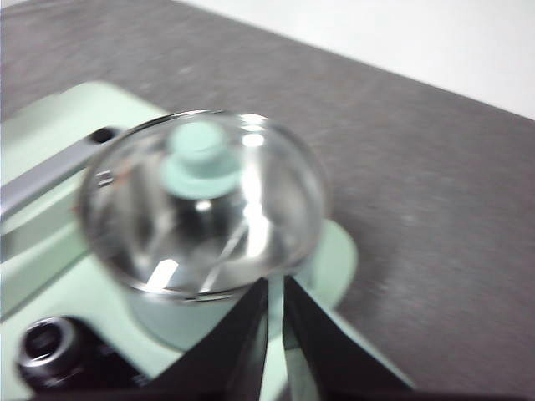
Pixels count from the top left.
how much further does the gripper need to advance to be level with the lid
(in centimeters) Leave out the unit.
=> 10.0
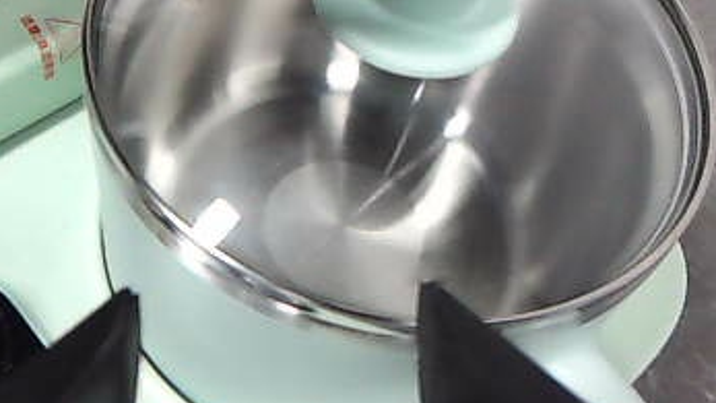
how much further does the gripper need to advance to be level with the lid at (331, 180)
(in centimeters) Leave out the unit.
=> 17.6
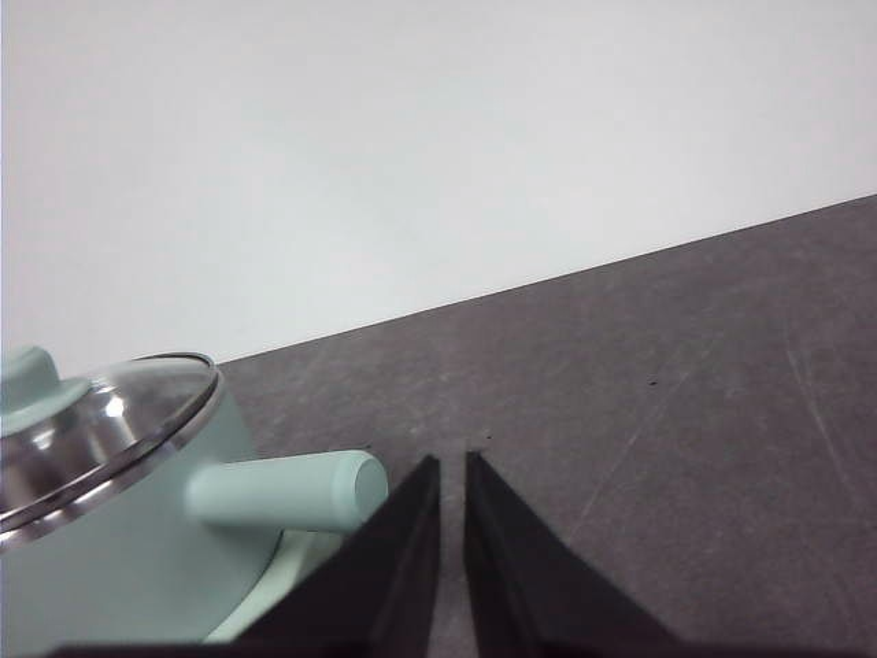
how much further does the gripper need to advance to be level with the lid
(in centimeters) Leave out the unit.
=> 13.2
